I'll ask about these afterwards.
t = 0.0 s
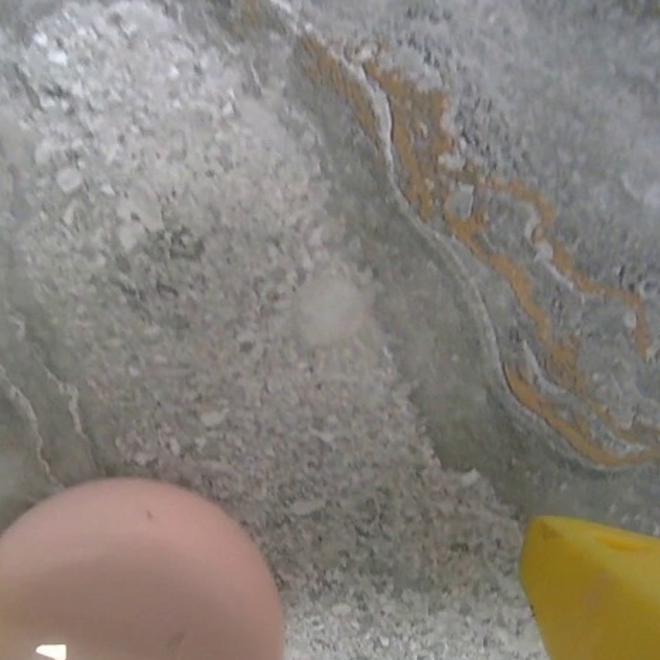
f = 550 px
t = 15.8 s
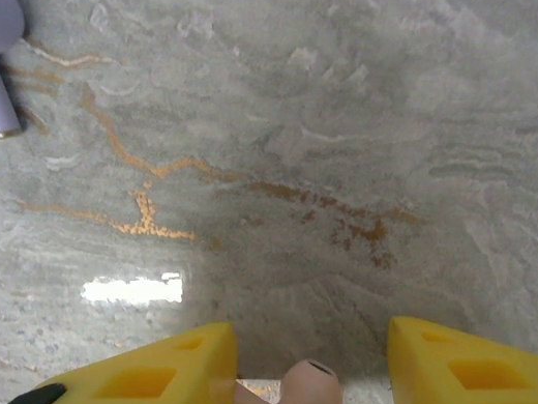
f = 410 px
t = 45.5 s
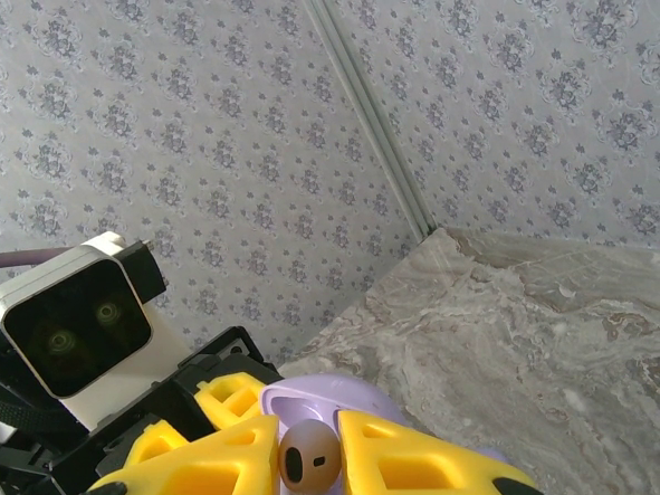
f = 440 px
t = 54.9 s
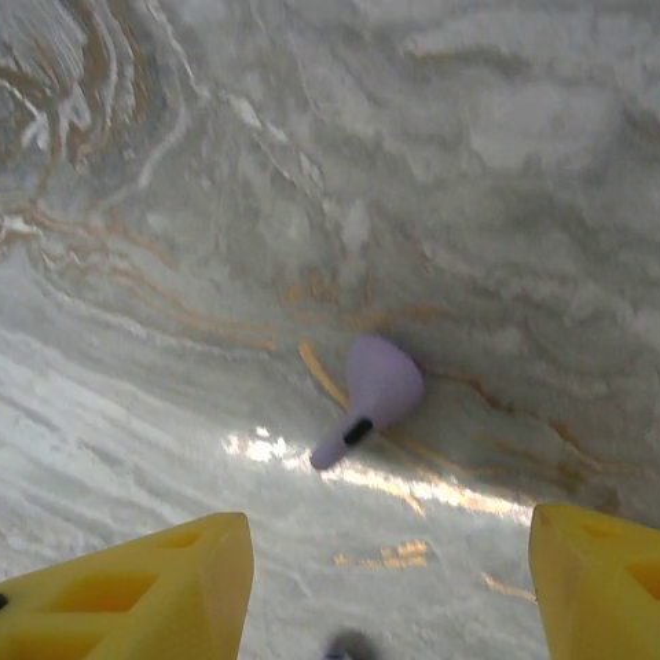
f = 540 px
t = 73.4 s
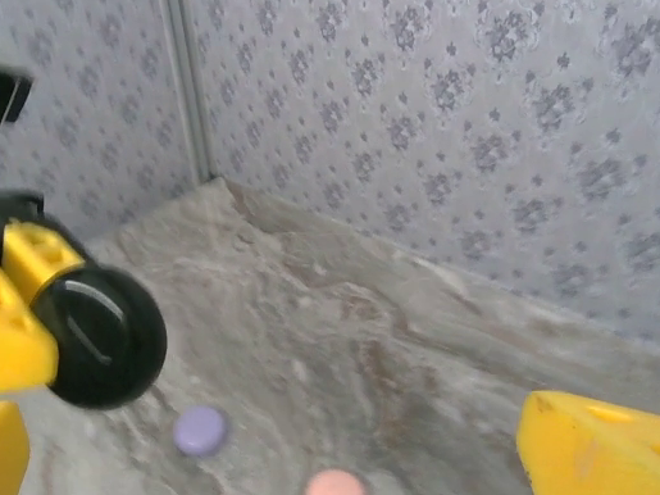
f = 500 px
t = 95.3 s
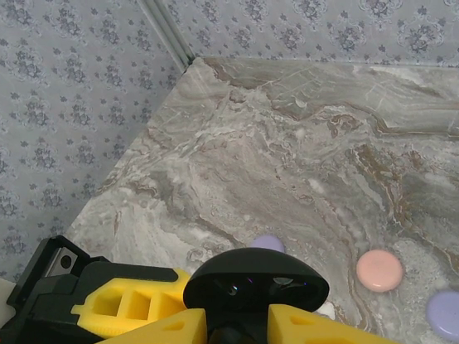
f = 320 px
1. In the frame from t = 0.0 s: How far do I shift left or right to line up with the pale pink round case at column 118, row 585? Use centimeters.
Left by 2 cm
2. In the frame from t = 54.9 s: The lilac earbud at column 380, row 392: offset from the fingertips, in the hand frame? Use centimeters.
Left by 0 cm / up by 2 cm / forward by 2 cm
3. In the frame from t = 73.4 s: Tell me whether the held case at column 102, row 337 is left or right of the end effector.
Left
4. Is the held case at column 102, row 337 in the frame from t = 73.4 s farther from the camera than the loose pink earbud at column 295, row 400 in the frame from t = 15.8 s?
Yes
